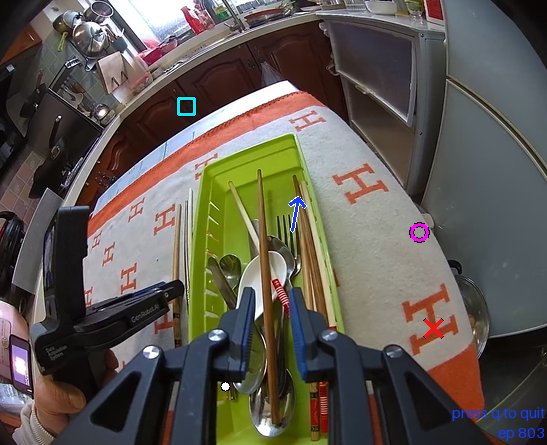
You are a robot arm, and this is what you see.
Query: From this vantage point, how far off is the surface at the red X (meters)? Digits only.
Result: 0.121
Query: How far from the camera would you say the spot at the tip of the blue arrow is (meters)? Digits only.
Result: 0.224
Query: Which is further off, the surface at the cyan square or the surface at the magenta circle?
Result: surface at the cyan square
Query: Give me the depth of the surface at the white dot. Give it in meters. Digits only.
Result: 0.147
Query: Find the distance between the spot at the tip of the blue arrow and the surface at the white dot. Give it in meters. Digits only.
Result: 0.197
